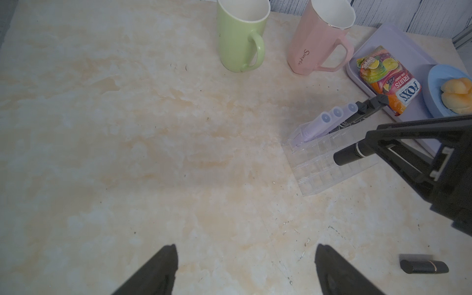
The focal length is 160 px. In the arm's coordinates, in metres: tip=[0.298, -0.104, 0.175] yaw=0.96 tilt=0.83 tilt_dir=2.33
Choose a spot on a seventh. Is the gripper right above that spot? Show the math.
Seventh: at (350, 154)
Going straight down, the gripper lands at: (219, 230)
Gap right in the picture ≈ 0.152 m
Gap up in the picture ≈ 0.087 m
Picture right, in the arm's axes = (cos(yaw), sin(yaw)) = (cos(0.96), sin(0.96)) = (0.574, 0.819)
Picture up, in the arm's axes = (-sin(yaw), cos(yaw)) = (-0.819, 0.574)
Move = gap right × picture right + gap up × picture up = 0.152 × (0.574, 0.819) + 0.087 × (-0.819, 0.574) = (0.016, 0.174) m
Goal = tip + move = (0.298, -0.104) + (0.016, 0.174) = (0.314, 0.070) m
Length of the move = √(0.016² + 0.174²) = 0.175 m
Lined up (within 0.02 m)? 0.175 ≥ 0.02, so no
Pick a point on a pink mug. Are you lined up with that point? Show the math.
Pink mug: at (317, 38)
Going straight down, the gripper lands at: (219, 230)
Gap right in the picture ≈ 0.141 m
Gap up in the picture ≈ 0.278 m
Picture right, in the arm's axes = (cos(yaw), sin(yaw)) = (cos(0.96), sin(0.96)) = (0.574, 0.819)
Picture up, in the arm's axes = (-sin(yaw), cos(yaw)) = (-0.819, 0.574)
Move = gap right × picture right + gap up × picture up = 0.141 × (0.574, 0.819) + 0.278 × (-0.819, 0.574) = (-0.147, 0.275) m
Goal = tip + move = (0.298, -0.104) + (-0.147, 0.275) = (0.151, 0.171) m
Length of the move = √((-0.147)² + 0.275²) = 0.312 m
Lined up (within 0.02 m)? 0.312 ≥ 0.02, so no
